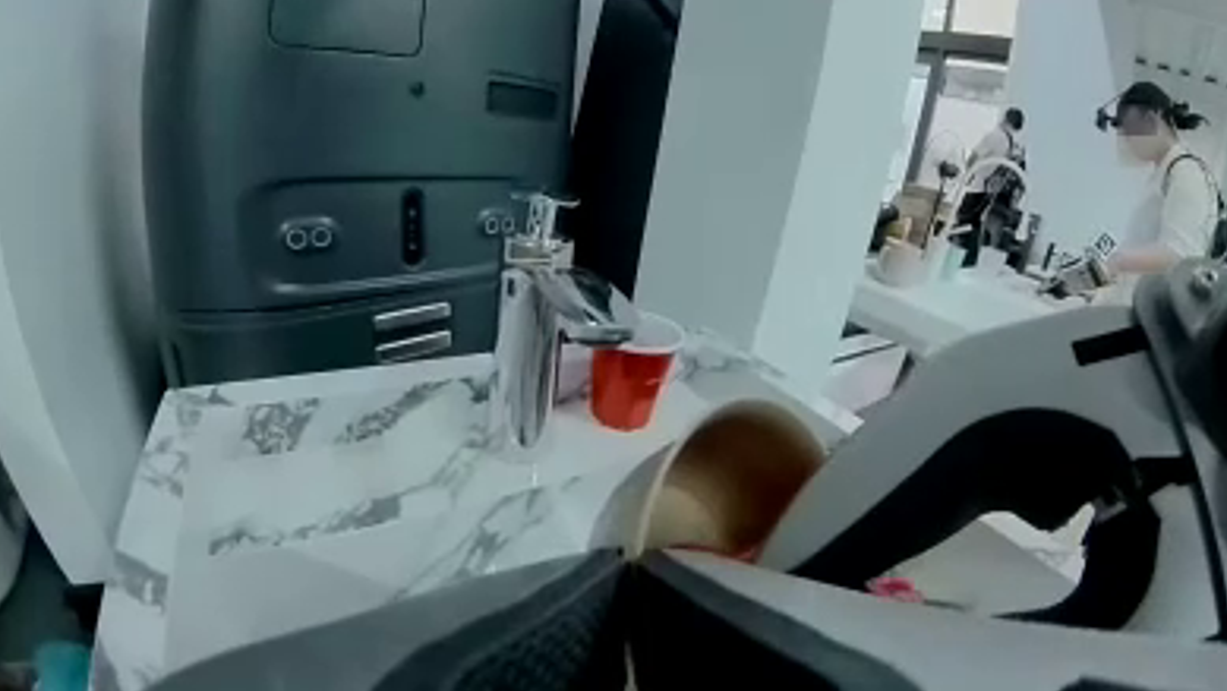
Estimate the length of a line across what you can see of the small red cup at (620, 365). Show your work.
Real size ≈ 5.5 cm
Endpoints: (593, 353), (662, 384)
Size in pixels = √((662 − 593)² + (384 − 353)²) = 76 px
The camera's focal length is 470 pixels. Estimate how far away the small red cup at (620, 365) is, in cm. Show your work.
Distance = focal length × real size / size in pixels = 470 × 5.5 / 76 = 34.0 cm
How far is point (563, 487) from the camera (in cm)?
30.3
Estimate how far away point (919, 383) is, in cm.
10.1
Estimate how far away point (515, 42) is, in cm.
53.2
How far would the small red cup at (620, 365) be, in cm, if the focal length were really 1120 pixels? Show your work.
Distance = focal length × real size / size in pixels = 1120 × 5.5 / 76 = 81.1 cm
